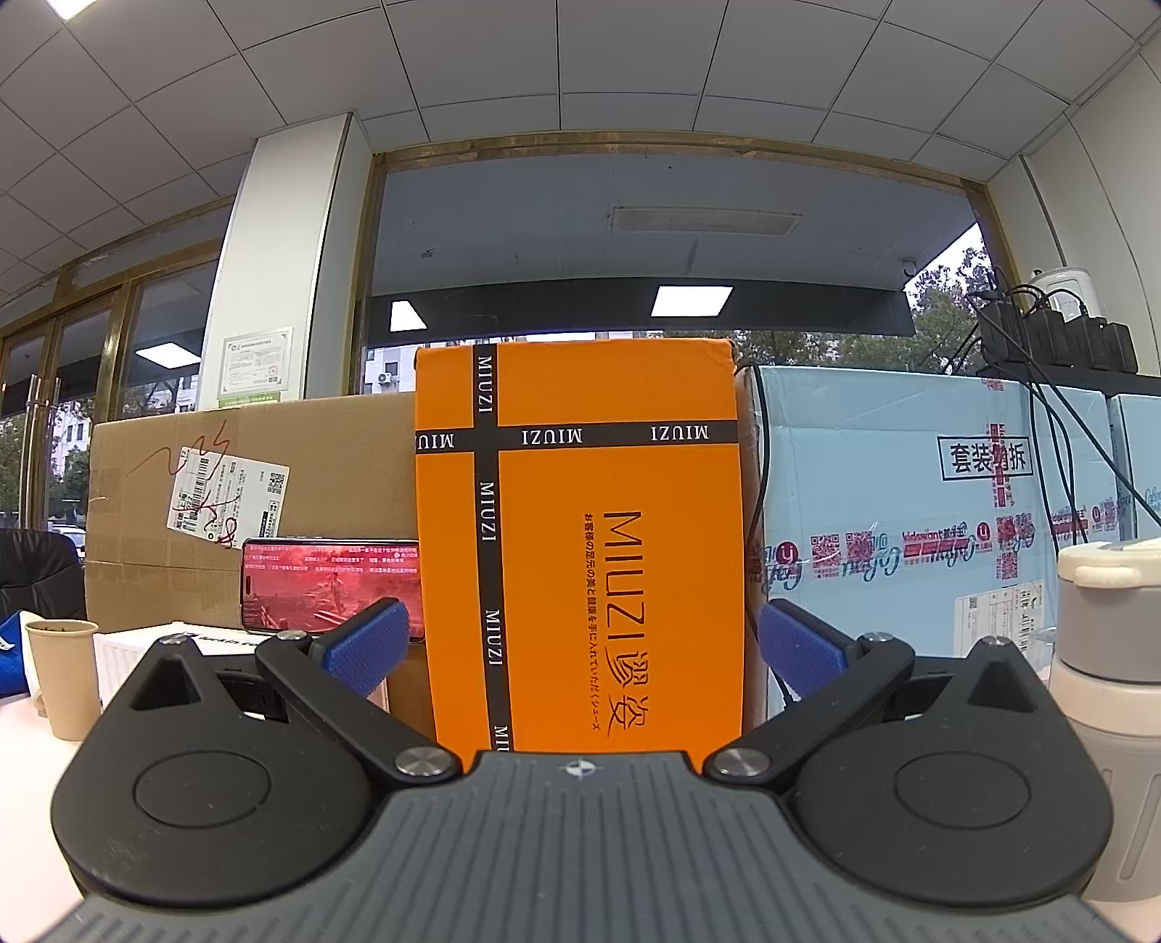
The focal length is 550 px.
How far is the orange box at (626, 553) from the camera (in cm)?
35.2
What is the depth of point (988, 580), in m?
0.37
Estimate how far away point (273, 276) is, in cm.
174.6
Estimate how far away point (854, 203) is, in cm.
270.6
